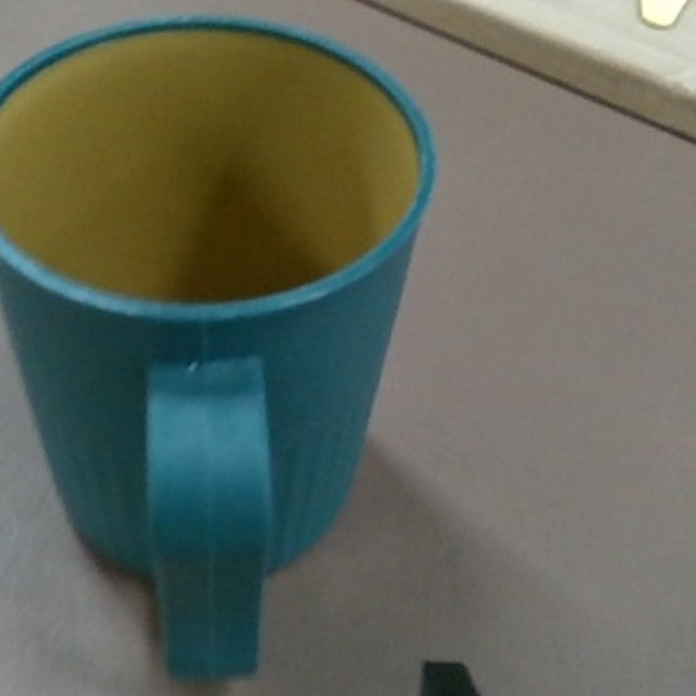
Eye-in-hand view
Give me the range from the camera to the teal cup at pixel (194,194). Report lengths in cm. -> It's about 21.2 centimeters away.
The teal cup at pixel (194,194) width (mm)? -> Something like 71 millimeters.
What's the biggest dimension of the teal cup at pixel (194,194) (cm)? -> close to 11.6 centimeters
